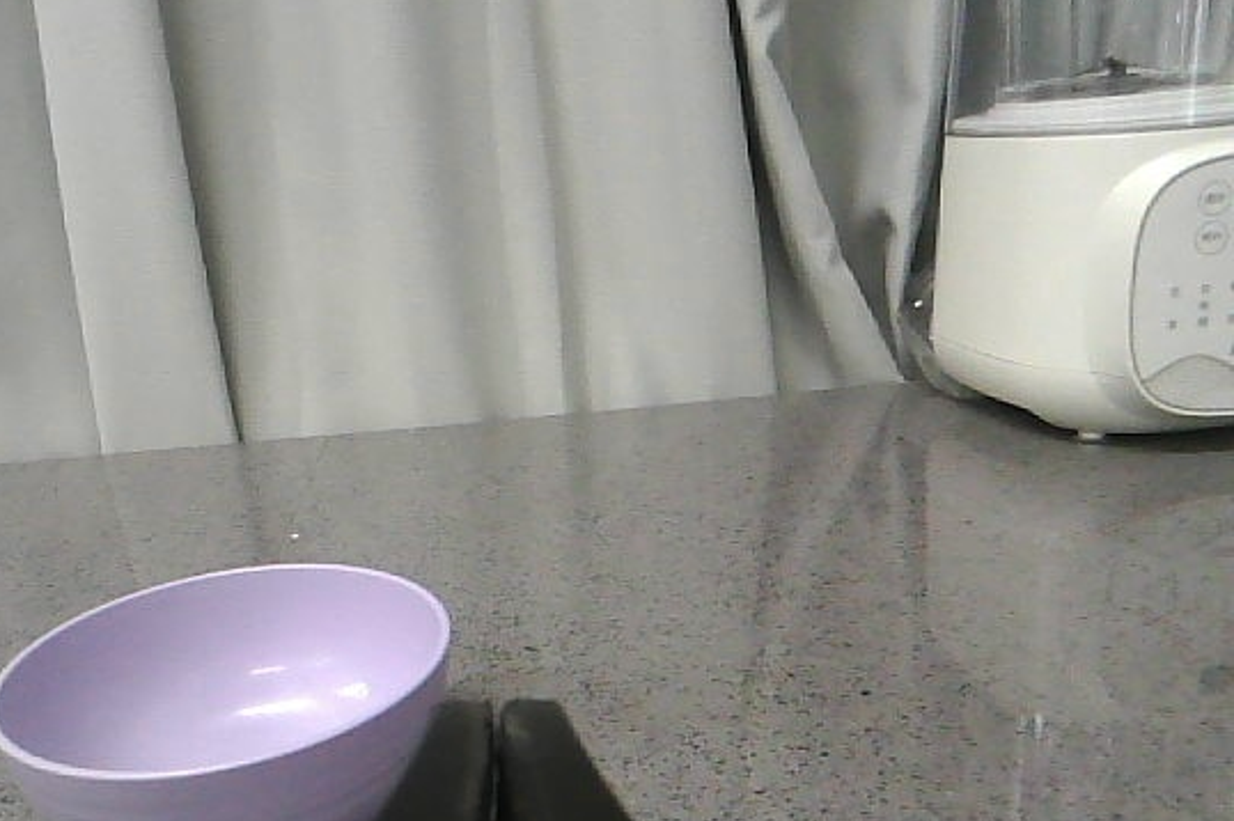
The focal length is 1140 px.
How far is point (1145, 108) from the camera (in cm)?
58.4
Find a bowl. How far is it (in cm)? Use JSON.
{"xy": [221, 709], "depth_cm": 38.7}
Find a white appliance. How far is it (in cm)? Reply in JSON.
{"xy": [1095, 241], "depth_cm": 58.2}
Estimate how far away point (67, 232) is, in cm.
75.2
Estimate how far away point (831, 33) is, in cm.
77.3
